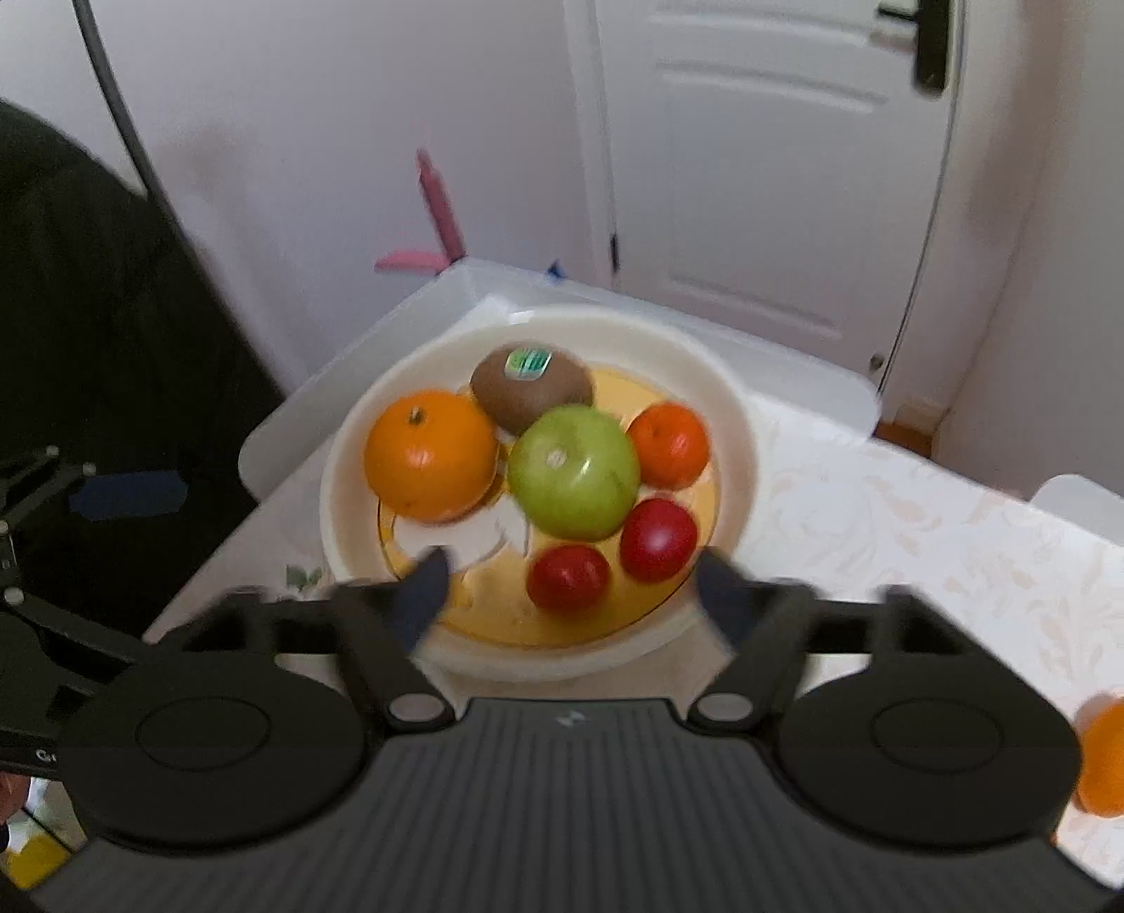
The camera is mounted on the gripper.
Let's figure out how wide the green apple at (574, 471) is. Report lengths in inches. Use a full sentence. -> A gripper closing on the green apple at (574, 471) needs an opening of about 1.9 inches.
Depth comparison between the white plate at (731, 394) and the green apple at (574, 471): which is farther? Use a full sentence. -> When the white plate at (731, 394) and the green apple at (574, 471) are compared by camera distance, the farther is the white plate.
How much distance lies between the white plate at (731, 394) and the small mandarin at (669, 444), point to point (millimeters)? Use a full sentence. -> The white plate at (731, 394) and the small mandarin at (669, 444) sit about 43 millimeters from each other.
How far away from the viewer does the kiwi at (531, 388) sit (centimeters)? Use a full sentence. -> Looking through the camera, the kiwi at (531, 388) is about 23.7 centimeters away.
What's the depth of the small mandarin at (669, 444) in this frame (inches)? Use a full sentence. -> In this image, the depth of the small mandarin at (669, 444) is roughly 8.5 inches.
